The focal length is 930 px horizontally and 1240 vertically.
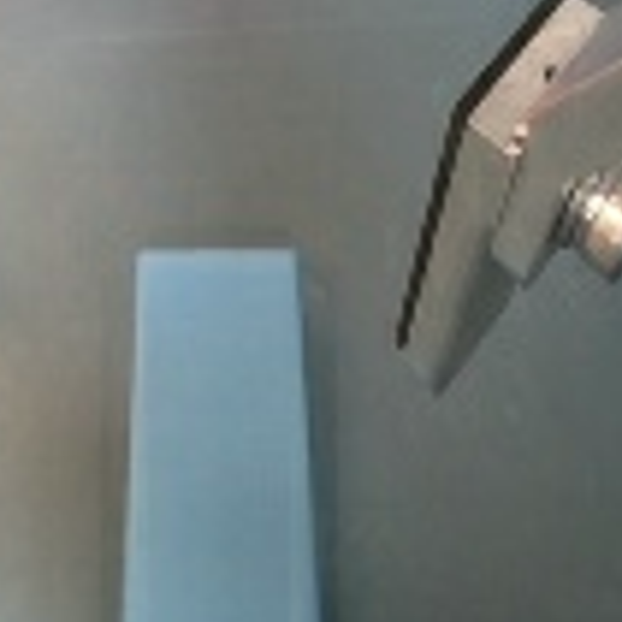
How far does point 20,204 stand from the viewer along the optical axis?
246mm

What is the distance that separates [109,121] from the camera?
262 millimetres

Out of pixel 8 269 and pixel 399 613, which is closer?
pixel 399 613

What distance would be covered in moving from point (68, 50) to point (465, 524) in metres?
0.155

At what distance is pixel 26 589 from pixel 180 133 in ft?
0.357

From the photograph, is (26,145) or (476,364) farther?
(26,145)

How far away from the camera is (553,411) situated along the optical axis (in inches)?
9.10

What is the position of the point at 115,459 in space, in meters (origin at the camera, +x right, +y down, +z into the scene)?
(-0.046, 0.026, 0.214)

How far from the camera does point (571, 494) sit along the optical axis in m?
0.221

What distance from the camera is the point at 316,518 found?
0.213 m

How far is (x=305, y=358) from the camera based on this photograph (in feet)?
0.759

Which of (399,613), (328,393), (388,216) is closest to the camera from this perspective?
(399,613)

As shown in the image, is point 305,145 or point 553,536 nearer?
point 553,536

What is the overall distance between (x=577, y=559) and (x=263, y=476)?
0.071 m

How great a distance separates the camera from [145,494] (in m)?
0.195

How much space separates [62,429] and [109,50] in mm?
100

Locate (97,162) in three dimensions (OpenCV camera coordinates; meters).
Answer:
(-0.060, -0.031, 0.255)

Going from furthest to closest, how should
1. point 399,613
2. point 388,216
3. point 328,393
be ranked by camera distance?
point 388,216, point 328,393, point 399,613

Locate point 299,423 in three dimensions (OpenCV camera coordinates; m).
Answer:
(-0.003, 0.019, 0.206)

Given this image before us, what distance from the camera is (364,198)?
0.256m

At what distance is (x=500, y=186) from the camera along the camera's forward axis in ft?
0.381

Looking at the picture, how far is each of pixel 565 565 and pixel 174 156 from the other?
0.128 meters
